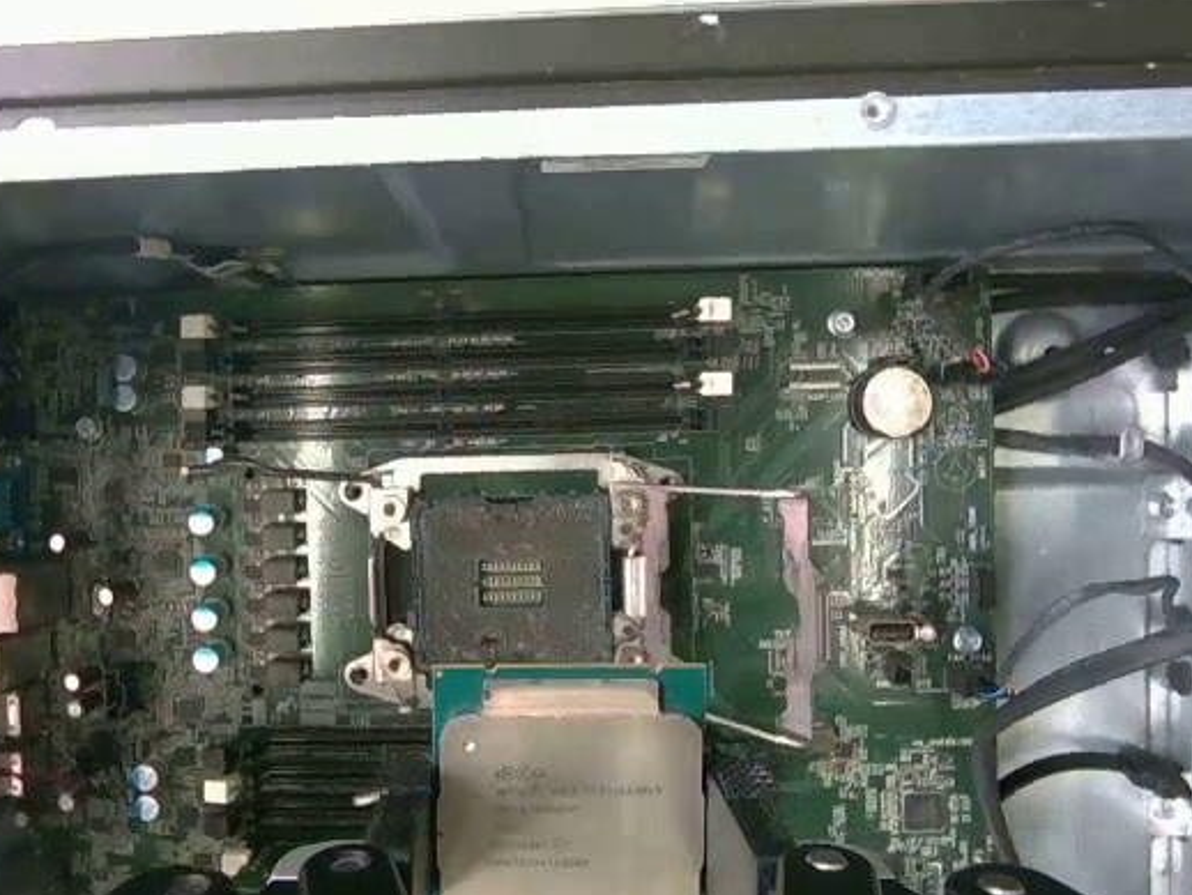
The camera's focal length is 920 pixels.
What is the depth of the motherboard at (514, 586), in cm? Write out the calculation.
Actual size ≈ 28.3 cm
Edges: (62, 592), (989, 580)
Apparent size = √((989 − 62)² + (592 − 580)²) = 927 px
Distance from the camera = focal length × actual size ÷ apparent size = 920 × 28.3 ÷ 927 = 28.1 cm
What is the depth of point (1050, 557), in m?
0.286
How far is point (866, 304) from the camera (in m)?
0.272
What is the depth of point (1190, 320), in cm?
26.9
